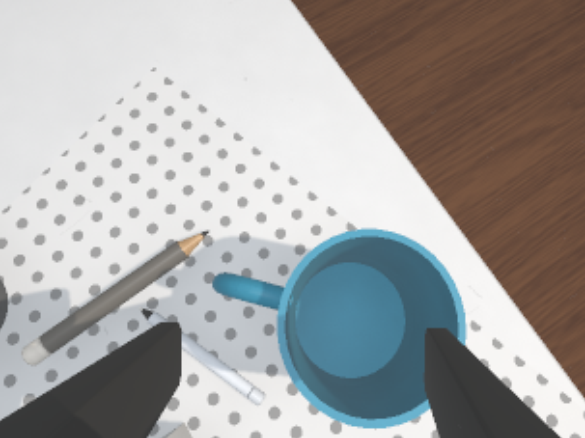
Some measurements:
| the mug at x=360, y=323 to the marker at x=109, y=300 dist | 14.7 centimetres |
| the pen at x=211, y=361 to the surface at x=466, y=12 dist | 128.7 centimetres |
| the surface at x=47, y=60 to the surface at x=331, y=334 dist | 26.7 centimetres |
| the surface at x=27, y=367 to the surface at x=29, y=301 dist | 3.7 centimetres |
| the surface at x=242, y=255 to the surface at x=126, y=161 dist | 10.0 centimetres |
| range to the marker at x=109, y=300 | 28.4 centimetres |
